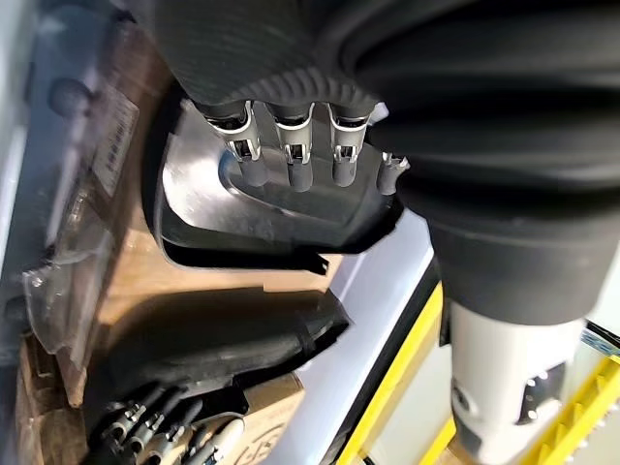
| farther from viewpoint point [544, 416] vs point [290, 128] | point [290, 128] |
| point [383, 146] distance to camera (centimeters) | 6.9 |
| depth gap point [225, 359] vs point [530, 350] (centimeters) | 24.7 |
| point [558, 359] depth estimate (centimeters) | 6.4 |
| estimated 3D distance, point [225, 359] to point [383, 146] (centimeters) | 29.7 |
